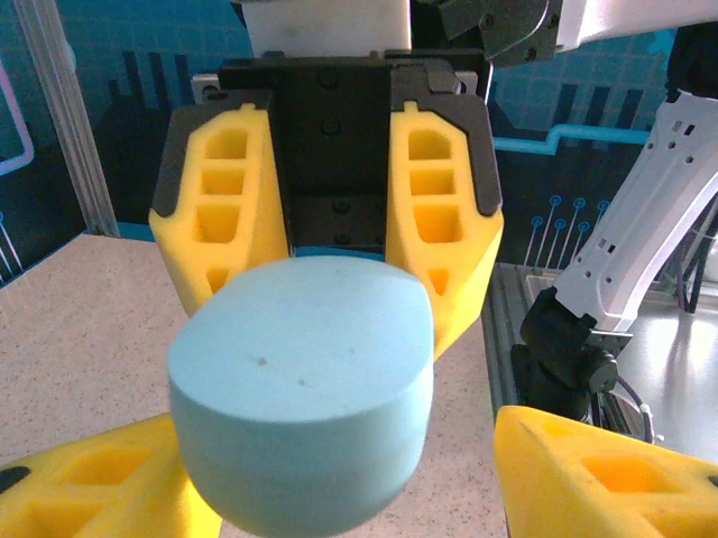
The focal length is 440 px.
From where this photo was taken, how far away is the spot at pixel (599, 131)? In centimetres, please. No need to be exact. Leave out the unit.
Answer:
62
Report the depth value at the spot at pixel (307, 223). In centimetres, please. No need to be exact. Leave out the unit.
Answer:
16
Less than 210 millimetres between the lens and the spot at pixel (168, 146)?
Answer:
yes
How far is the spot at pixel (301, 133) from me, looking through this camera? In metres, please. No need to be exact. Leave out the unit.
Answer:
0.14
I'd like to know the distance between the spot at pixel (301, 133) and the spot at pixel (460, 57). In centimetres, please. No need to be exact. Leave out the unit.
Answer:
6
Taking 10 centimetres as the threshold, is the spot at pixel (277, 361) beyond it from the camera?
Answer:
no
